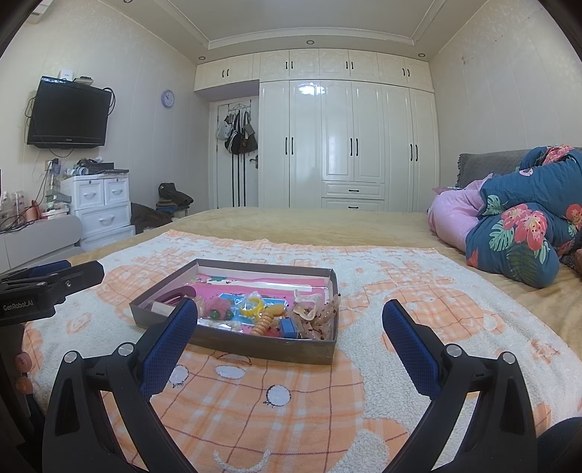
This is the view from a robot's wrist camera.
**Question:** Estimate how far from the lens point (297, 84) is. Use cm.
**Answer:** 247.1

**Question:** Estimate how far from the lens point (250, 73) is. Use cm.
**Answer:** 248.4

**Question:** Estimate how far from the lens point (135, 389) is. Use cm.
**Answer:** 4.3

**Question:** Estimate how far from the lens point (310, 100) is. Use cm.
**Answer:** 250.7

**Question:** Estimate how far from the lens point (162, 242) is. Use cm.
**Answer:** 71.9

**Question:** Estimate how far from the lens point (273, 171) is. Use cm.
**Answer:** 278.1

